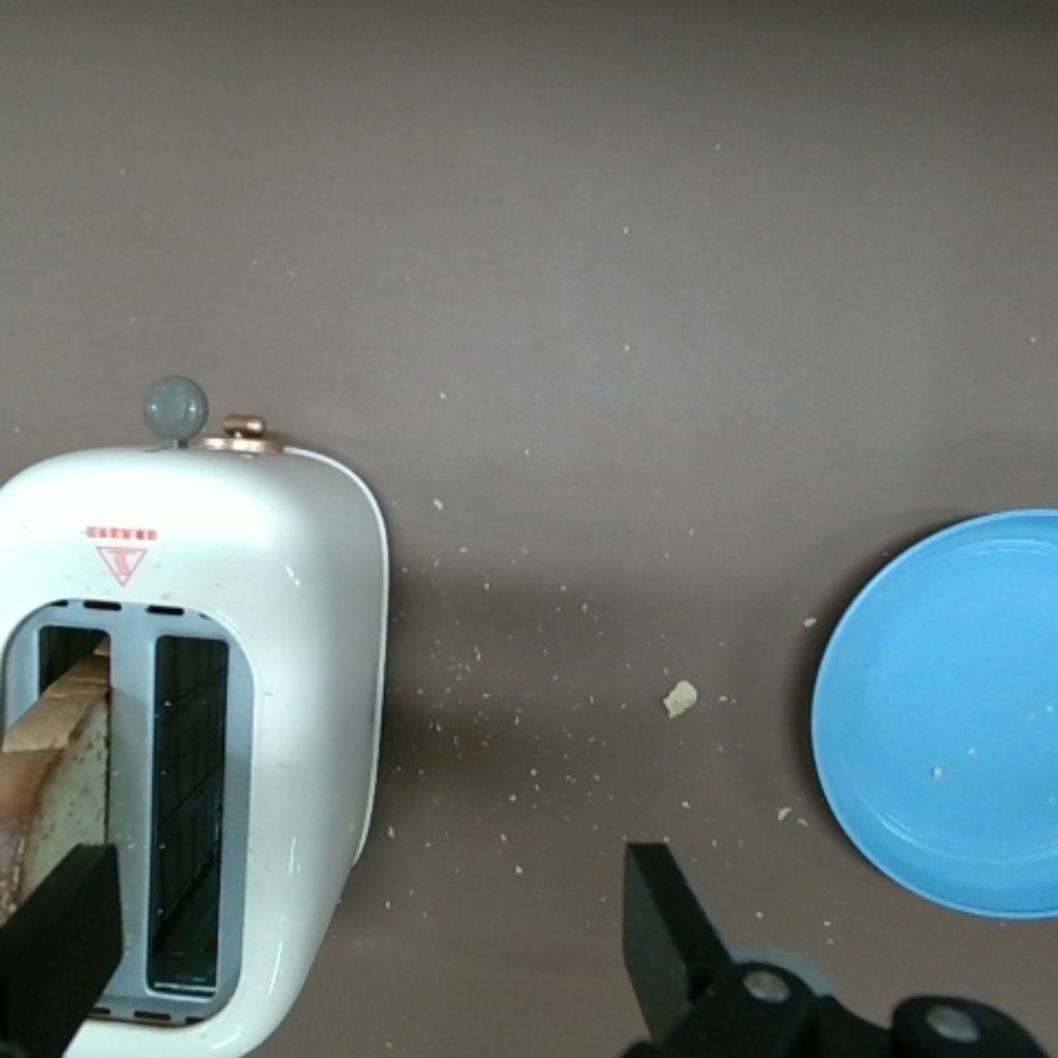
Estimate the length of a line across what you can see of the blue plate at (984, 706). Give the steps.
Physical size: about 19.3 cm
Opposite edges: (967, 521), (967, 911)
Size in pixels = 911 - 521 = 390 px
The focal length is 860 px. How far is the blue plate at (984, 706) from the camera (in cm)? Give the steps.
Depth = focal length * physical size / size in pixels = 860 * 19.3 / 390 = 42.6 cm
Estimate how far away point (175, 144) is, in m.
0.431
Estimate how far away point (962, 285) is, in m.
0.410
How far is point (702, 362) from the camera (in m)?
0.422
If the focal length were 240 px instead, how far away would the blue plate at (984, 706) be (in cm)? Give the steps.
Depth = focal length * physical size / size in pixels = 240 * 19.3 / 390 = 11.9 cm
